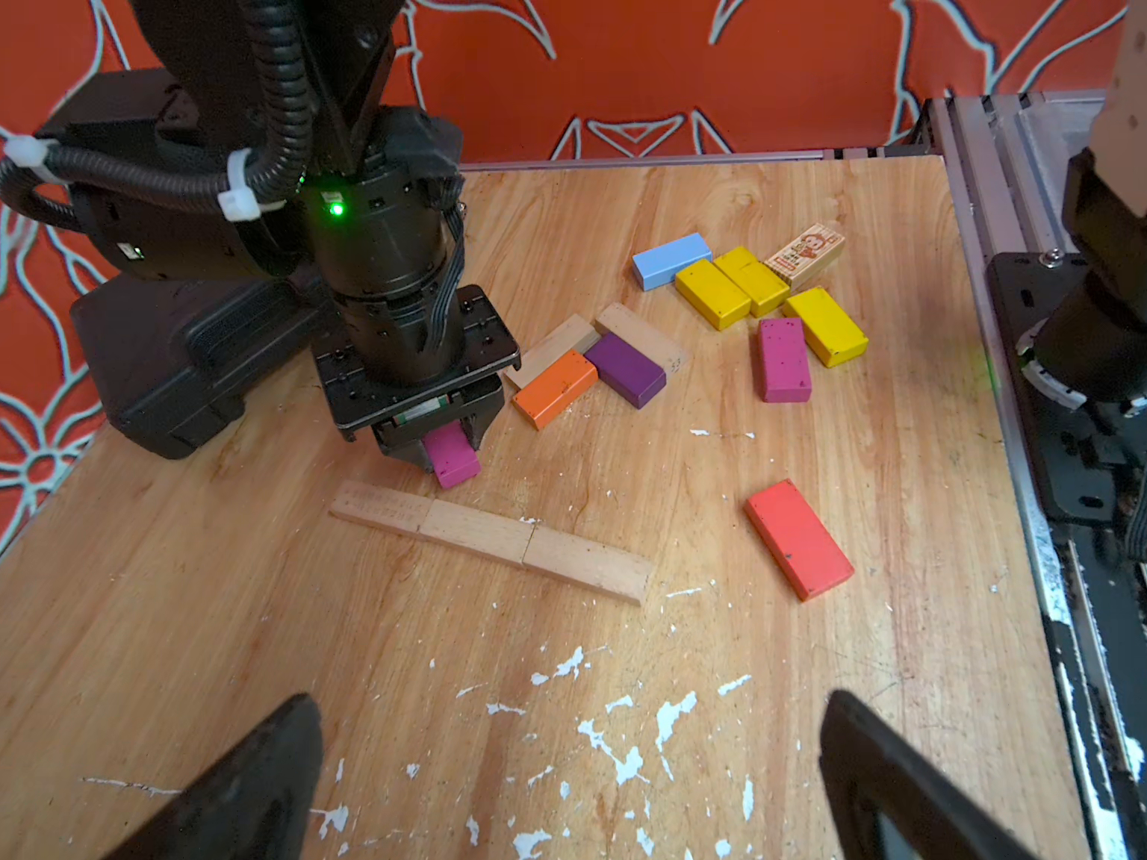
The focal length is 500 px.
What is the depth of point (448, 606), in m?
0.319
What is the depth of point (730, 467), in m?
0.333
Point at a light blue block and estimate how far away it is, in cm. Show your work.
Position in the image: (667, 259)
Edges: (636, 274), (709, 247)
Span in pixels = √((709 - 636)² + (274 - 247)²) = 78 px
True span ≈ 6.5 cm
Distance from the camera = focal length · true span / span in pixels = 500 · 6.5 / 78 = 41.7 cm
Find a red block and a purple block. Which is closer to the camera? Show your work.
Red block: pixel (812, 561), depth ≈ 28.1 cm
Purple block: pixel (632, 375), depth ≈ 36.7 cm
Compare the depths: 28.1 < 36.7
Closer to the camera: red block
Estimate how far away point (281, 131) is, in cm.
15.7
